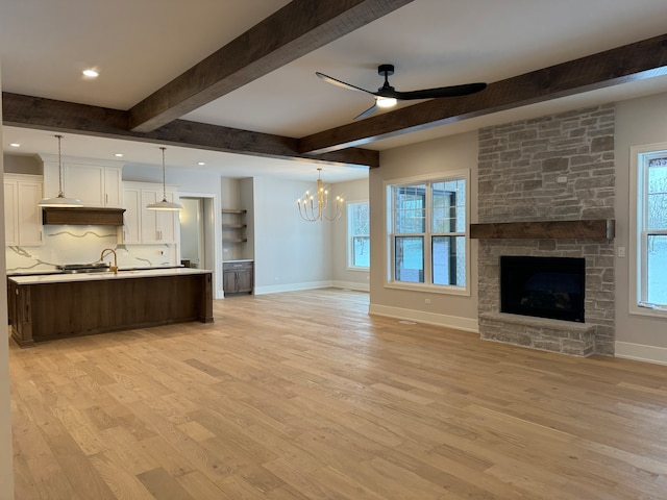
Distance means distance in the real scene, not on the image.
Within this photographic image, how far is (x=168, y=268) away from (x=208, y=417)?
17.5 ft

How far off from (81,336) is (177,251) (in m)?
3.50

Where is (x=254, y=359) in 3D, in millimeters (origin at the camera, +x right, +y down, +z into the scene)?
(-878, 1227, 5086)

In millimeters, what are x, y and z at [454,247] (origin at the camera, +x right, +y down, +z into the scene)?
(1827, -39, 6855)

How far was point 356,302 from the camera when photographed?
30.9 feet

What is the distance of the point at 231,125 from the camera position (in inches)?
236

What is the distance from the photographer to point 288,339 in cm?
611

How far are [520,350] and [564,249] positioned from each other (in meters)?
1.34

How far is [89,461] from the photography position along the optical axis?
9.22 feet

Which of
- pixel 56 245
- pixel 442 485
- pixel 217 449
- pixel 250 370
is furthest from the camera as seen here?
pixel 56 245

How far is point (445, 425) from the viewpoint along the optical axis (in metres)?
3.30

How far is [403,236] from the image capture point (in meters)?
7.66

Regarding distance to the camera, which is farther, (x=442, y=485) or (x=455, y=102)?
(x=455, y=102)

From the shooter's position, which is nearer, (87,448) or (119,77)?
(87,448)

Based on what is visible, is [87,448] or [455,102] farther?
[455,102]

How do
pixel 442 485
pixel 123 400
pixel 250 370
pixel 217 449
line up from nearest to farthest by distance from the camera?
1. pixel 442 485
2. pixel 217 449
3. pixel 123 400
4. pixel 250 370

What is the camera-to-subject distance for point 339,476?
262cm

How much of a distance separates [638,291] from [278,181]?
817 cm

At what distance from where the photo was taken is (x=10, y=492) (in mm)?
2105

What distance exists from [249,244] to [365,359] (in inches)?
260

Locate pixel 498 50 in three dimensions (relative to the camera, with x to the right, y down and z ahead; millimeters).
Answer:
(1334, -1612, 3680)

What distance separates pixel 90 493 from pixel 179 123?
4379 mm

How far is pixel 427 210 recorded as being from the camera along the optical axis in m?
7.24
